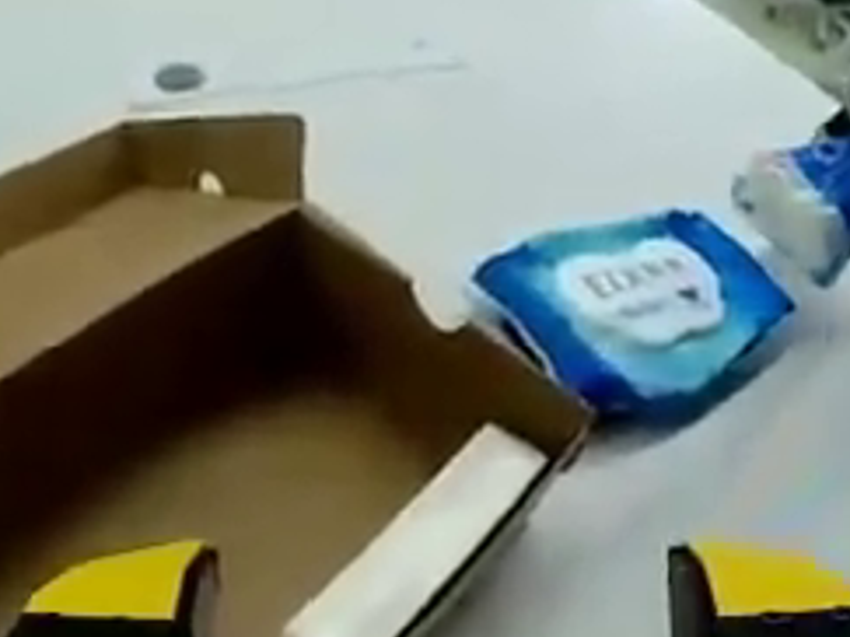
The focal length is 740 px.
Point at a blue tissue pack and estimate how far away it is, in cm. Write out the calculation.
Position in the image: (645, 313)
Endpoints: (566, 231), (725, 389)
Size in pixels = sqrt((725 - 566)^2 + (389 - 231)^2) = 224 px
Actual size ≈ 12.6 cm
Distance from the camera = focal length * actual size / size in pixels = 740 * 12.6 / 224 = 41.6 cm
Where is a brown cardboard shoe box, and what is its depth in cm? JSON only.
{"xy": [124, 348], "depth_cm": 26.0}
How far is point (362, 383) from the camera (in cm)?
33.2
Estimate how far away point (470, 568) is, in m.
0.229
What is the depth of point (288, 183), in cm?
31.8
